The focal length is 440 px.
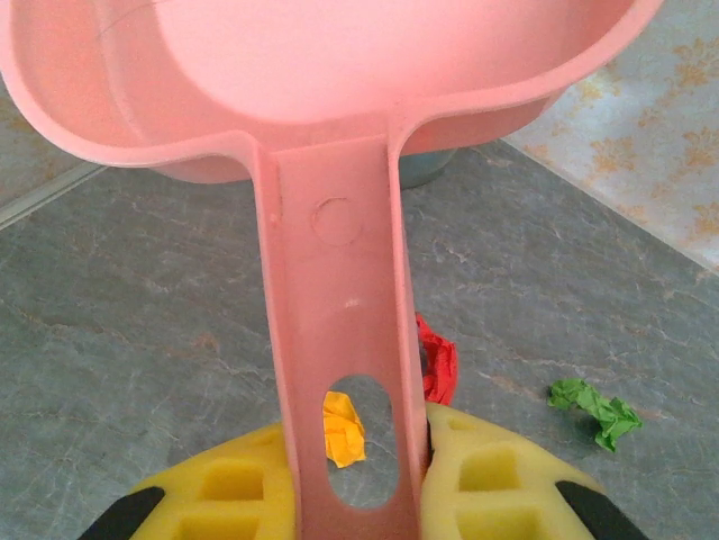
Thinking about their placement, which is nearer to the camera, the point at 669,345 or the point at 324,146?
the point at 324,146

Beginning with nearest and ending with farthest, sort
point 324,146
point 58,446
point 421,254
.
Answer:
1. point 324,146
2. point 58,446
3. point 421,254

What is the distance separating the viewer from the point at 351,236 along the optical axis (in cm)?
7.9

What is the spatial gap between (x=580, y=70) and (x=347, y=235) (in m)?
0.047

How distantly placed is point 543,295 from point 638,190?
242mm

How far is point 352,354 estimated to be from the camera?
81 millimetres

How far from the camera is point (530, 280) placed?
1.433 ft

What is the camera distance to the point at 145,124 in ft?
0.372

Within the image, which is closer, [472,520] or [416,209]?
[472,520]

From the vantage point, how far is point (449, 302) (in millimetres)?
396

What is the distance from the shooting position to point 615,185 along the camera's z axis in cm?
55.8

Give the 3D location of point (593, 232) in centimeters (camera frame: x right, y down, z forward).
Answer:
(27.6, -4.5, 50.7)

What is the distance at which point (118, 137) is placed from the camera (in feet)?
0.345

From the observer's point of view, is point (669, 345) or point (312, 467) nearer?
point (312, 467)

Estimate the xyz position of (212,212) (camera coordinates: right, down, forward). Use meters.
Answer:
(-0.122, -0.051, 0.381)

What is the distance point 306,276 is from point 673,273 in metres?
0.567

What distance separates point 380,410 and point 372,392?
1.4 centimetres

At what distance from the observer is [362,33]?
114mm

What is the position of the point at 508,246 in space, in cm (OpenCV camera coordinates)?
(15.9, -2.5, 45.5)

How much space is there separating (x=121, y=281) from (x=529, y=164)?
470 mm

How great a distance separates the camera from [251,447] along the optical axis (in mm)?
75

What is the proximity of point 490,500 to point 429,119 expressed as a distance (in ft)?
0.191

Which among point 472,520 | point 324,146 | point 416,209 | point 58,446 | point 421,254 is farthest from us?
point 416,209
